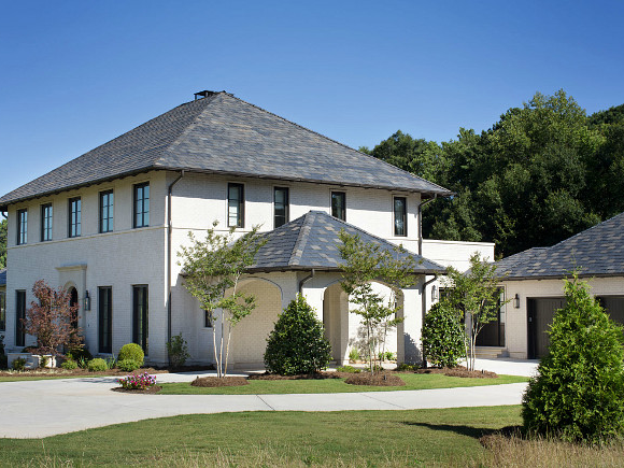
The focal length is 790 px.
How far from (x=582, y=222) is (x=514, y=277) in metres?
14.3

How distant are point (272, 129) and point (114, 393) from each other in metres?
15.6

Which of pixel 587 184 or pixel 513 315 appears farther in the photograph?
pixel 587 184

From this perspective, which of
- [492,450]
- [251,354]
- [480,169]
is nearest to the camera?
[492,450]

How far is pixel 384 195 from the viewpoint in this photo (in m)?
31.0

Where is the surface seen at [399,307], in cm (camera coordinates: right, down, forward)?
(252, 210, 2269)

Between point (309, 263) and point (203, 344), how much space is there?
5.77 m

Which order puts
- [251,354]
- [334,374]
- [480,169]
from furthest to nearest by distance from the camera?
[480,169] → [251,354] → [334,374]

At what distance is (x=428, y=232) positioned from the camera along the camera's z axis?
179 ft

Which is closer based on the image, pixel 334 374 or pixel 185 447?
pixel 185 447

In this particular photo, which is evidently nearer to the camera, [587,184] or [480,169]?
[587,184]

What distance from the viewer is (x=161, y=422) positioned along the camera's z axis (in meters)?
14.0

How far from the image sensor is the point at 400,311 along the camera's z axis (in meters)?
24.7

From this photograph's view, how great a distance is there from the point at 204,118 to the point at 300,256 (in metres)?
9.98

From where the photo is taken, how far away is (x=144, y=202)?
27.2 m

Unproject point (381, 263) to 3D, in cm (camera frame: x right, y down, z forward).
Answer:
(195, 81, 2213)

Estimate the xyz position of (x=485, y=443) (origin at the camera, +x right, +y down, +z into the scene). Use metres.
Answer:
(2.44, 2.94, 11.06)

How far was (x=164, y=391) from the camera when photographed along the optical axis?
1934 cm

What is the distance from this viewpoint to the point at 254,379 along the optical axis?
2169 centimetres

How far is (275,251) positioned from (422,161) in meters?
39.6

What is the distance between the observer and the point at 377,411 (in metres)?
15.3

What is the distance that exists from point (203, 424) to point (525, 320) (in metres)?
19.4

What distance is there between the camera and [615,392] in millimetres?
10739
